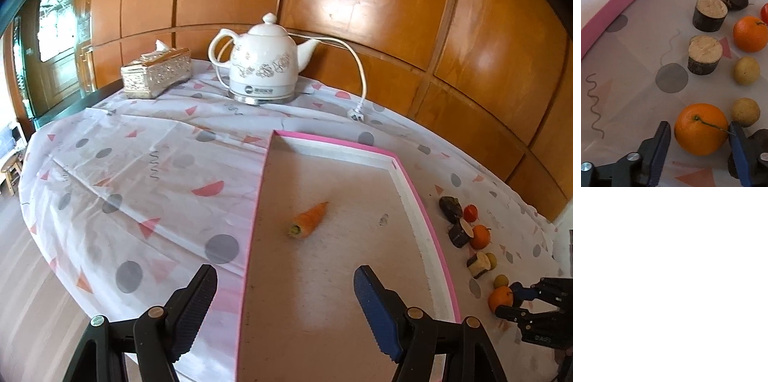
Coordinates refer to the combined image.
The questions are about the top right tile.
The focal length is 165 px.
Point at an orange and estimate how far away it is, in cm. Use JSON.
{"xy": [701, 129], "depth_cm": 10.7}
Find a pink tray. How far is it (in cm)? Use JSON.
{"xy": [617, 7], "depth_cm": 16.2}
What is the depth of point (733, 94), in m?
0.154
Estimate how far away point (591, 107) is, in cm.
13.3
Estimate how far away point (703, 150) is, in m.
0.108
